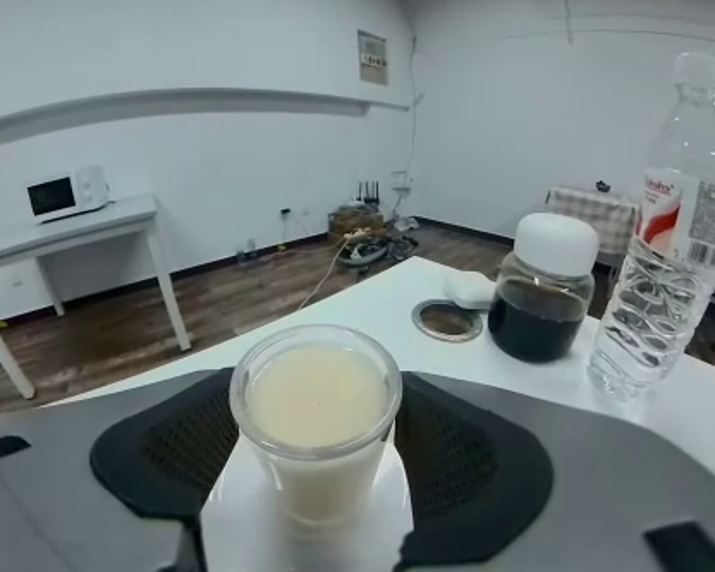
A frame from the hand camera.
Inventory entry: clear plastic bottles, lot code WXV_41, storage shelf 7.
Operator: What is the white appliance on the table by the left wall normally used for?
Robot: It looks like a microwave, which is normally used for heating food and drinks.
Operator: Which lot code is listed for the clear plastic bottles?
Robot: WXV_41
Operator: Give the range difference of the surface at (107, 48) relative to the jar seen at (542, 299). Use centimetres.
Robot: approximately 57 cm
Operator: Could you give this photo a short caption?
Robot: A gripper reaches around a clear cup of pale liquid on a white table in a sparsely furnished room.
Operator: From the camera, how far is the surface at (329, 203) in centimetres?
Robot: approximately 256 cm
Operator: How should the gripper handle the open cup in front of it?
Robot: Hold it upright with a gentle grip and move it slowly, since it has no lid and is full of pale liquid.
